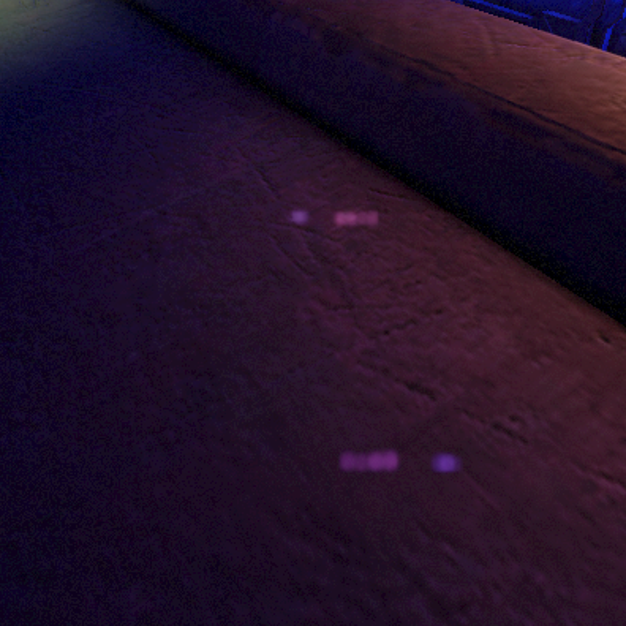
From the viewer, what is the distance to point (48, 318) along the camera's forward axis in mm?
2287

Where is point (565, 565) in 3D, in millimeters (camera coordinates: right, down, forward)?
(693, 689, 1306)

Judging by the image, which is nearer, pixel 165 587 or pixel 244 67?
pixel 165 587

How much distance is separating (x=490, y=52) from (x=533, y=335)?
153 centimetres

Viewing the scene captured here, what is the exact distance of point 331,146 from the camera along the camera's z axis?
284 centimetres

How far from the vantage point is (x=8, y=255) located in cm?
263

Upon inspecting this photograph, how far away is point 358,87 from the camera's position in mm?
2754

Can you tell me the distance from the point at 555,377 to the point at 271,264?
126 cm

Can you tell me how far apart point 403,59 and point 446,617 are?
244cm

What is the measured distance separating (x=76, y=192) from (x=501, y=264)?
2280 millimetres

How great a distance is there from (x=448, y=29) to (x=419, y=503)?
2.48m

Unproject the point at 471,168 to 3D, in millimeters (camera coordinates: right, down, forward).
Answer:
(726, -652, 2234)

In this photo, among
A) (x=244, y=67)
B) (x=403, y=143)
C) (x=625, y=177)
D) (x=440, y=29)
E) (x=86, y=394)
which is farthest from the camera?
(x=244, y=67)

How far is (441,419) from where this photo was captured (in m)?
1.65

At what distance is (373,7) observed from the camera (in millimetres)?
3050

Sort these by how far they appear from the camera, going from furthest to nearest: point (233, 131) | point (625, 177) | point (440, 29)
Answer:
point (233, 131) > point (440, 29) > point (625, 177)

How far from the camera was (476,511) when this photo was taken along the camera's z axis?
56.7 inches

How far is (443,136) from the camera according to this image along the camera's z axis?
2.35 metres

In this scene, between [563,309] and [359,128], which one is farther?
[359,128]

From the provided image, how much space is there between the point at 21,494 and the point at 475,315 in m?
1.69

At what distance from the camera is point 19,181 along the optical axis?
3077 millimetres

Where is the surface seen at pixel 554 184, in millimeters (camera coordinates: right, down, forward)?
(976, -518, 1956)

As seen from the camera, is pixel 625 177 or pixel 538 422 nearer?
pixel 538 422
